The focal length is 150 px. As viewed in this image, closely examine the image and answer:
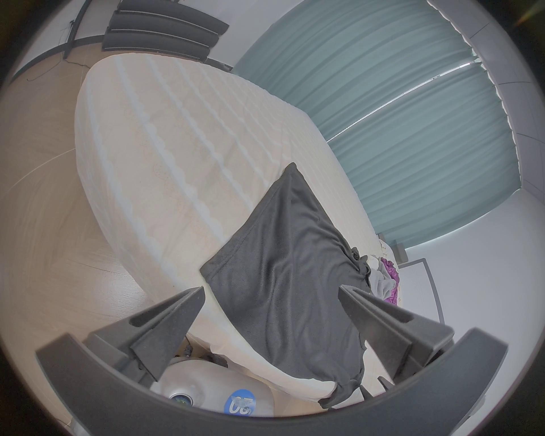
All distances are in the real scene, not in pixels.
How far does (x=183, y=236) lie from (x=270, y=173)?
22.7 cm

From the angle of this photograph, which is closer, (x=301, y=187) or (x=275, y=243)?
(x=275, y=243)

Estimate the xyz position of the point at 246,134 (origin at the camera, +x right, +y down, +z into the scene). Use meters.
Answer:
(-0.060, -0.191, 0.311)

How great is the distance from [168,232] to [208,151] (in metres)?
0.14

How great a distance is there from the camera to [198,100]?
23.9 centimetres

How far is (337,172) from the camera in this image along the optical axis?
3.016 feet

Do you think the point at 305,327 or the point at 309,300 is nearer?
the point at 305,327

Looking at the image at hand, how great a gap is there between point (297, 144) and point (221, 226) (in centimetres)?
47.2

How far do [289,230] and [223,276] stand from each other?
0.473 feet

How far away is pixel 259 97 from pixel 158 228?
0.60m

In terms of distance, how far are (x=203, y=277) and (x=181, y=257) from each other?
0.03 meters

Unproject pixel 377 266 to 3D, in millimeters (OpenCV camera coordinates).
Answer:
(547, 256, 649)

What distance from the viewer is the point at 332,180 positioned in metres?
0.71

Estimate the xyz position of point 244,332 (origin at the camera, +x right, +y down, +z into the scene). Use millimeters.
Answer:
(-34, 140, 149)

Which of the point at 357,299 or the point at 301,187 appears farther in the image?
the point at 301,187

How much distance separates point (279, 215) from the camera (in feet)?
0.88

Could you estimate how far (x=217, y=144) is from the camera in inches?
9.26

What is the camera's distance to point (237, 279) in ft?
0.56

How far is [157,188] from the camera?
145 mm

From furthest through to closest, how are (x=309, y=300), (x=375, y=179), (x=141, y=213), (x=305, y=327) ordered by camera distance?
(x=375, y=179) > (x=309, y=300) > (x=305, y=327) > (x=141, y=213)

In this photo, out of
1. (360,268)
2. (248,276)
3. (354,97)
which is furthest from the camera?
(354,97)

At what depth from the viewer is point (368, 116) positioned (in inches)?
44.98

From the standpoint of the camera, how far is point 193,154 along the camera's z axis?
19.3cm
